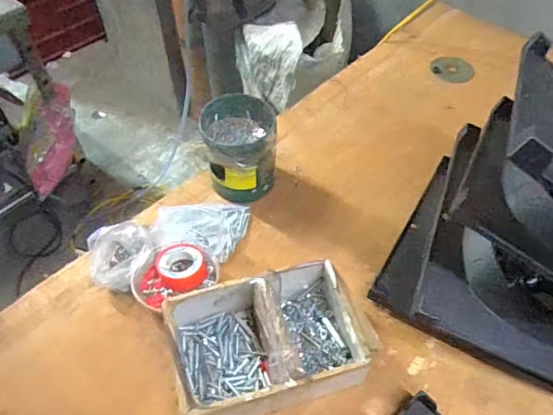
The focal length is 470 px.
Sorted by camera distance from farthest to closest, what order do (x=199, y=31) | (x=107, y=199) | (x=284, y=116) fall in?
(x=107, y=199) → (x=199, y=31) → (x=284, y=116)

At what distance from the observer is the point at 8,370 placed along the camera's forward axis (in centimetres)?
59.2

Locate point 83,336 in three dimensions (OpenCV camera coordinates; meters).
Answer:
(-0.258, 0.173, 0.628)

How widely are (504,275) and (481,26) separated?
736mm

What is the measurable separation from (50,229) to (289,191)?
126.4cm

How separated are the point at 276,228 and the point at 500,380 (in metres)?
0.372

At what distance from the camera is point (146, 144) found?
6.699 ft

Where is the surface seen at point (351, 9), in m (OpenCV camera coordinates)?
(0.201, -0.523, 1.279)

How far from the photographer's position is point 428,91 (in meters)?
0.933

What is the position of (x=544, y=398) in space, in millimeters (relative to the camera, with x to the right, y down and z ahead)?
(323, 231, 545)

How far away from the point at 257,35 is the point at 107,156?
0.985m

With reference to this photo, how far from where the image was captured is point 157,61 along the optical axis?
2.097m

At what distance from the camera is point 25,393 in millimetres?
579

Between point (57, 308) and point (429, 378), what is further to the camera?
point (57, 308)

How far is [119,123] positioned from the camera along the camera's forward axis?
6.729ft

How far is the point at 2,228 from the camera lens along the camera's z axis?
1.580 meters

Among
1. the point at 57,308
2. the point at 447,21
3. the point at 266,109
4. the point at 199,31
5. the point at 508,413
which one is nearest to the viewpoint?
the point at 508,413

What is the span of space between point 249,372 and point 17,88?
208.9 cm

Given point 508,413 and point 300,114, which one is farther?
point 300,114

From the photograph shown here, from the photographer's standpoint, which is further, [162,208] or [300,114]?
[300,114]

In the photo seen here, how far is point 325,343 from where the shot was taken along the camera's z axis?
58.9 cm

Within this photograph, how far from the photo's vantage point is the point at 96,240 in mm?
668

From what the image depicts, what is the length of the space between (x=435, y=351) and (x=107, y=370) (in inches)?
16.69
